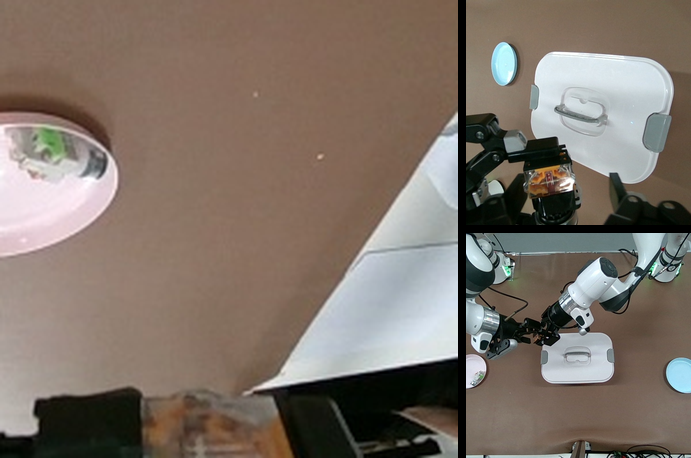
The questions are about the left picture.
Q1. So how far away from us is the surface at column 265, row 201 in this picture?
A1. 83.6 centimetres.

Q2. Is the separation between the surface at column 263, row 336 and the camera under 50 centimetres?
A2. No.

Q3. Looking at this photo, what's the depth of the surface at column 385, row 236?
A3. 98.7 centimetres.

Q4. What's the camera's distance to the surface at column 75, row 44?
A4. 58.1 centimetres.

